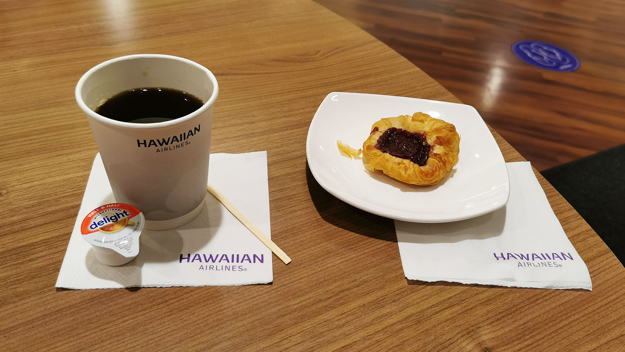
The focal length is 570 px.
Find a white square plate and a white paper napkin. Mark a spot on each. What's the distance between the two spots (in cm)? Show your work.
White square plate: pixel (392, 193), depth ~ 38.5 cm
White paper napkin: pixel (187, 241), depth ~ 35.0 cm
Difference in the image plane ~ 13.4 cm
Depth difference = 38.5 - 35.0 = 3.5 cm
Straight-line distance = sqrt(difference in the image plane**2 + depth difference**2) = sqrt(13.4**2 + 3.5**2) = 13.8 cm
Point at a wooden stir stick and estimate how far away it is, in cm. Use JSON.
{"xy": [249, 225], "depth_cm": 36.4}
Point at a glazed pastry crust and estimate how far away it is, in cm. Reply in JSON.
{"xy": [406, 167], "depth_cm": 38.5}
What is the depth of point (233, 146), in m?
0.426
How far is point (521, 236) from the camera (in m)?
0.374
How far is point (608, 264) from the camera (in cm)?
35.9
